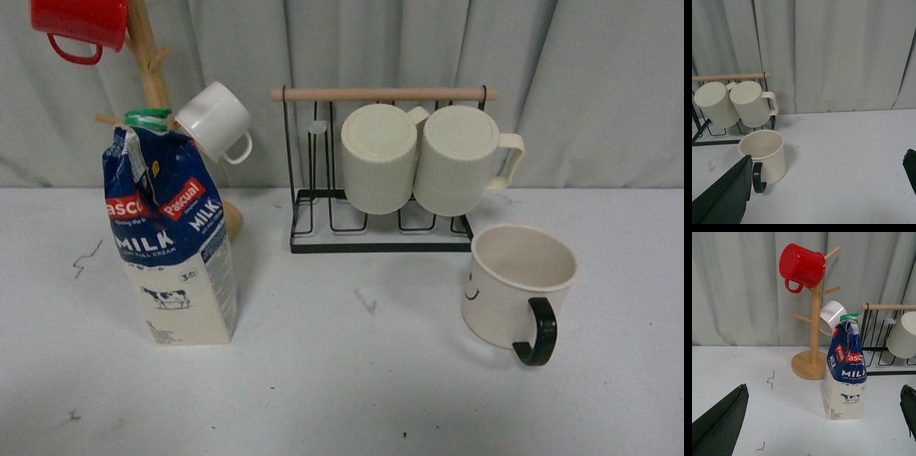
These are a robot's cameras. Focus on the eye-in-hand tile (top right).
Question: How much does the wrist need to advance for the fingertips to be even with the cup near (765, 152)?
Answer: 0.268 m

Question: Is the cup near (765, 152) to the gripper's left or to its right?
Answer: Left

